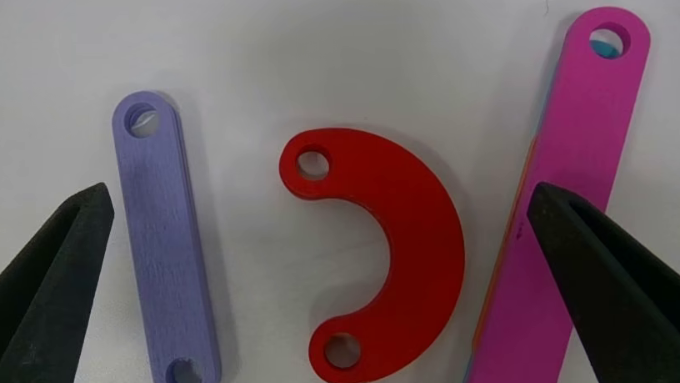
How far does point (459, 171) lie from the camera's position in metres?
0.154

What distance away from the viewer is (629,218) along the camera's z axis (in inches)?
5.97

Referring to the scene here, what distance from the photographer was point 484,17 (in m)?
0.161

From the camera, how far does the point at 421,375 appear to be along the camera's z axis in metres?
0.145

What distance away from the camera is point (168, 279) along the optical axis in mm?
143

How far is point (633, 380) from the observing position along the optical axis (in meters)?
0.088

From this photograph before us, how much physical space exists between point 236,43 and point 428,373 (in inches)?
4.30

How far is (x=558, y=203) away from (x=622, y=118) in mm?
49

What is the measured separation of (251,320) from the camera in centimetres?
14.8

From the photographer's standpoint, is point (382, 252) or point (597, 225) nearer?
point (597, 225)

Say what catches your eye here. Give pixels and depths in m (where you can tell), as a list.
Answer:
- long pink bar (522, 310): 0.140 m
- short purple bar (166, 249): 0.144 m
- red half-ring (393, 256)

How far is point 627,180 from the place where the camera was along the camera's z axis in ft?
0.503

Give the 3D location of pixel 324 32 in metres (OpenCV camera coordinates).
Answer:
(-0.005, -0.047, 0.161)

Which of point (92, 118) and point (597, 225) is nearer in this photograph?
point (597, 225)

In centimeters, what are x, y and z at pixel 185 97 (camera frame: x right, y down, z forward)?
(-4.6, -2.8, 15.8)

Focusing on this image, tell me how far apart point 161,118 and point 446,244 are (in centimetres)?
8.6

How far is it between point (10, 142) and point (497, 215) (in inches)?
5.76
